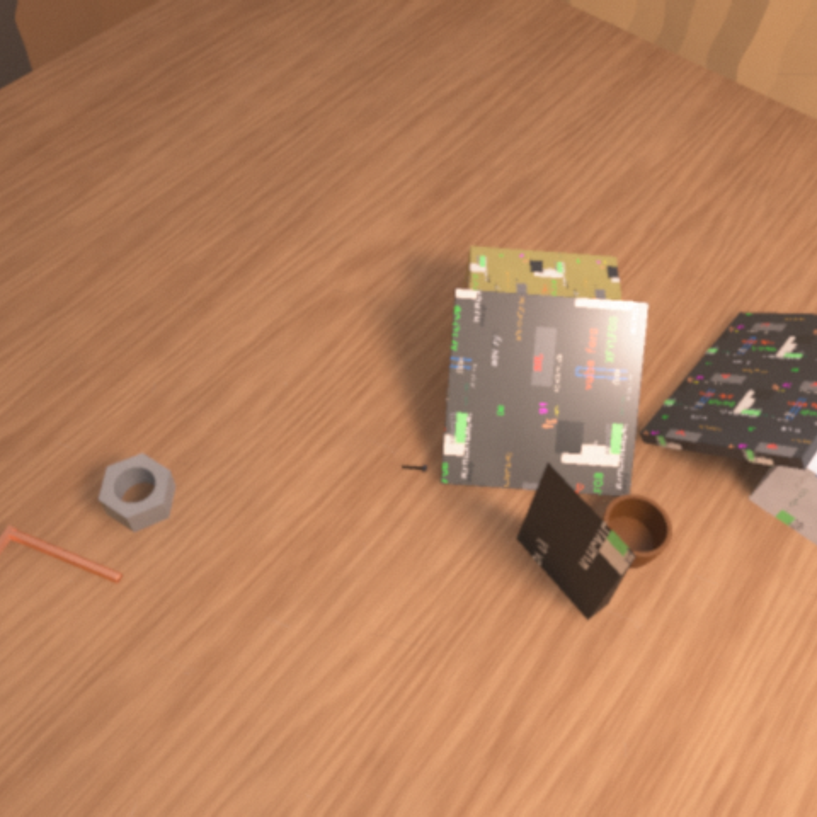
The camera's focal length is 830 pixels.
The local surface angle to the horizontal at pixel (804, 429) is 38°.
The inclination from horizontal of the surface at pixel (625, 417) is 38°.
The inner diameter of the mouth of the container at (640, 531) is 3.6 centimetres.
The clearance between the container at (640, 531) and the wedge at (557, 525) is 2.0 centimetres.
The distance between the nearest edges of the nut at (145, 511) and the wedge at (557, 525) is 21.6 centimetres.
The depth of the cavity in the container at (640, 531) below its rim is 2.3 centimetres.
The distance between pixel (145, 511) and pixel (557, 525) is 24.1 centimetres.
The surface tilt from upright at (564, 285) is 90°.
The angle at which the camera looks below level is 57°.
